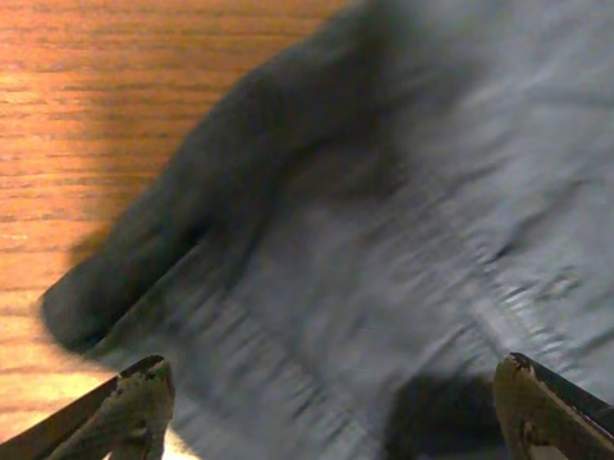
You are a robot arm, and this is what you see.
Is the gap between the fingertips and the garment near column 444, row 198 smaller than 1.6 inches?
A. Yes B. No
B. No
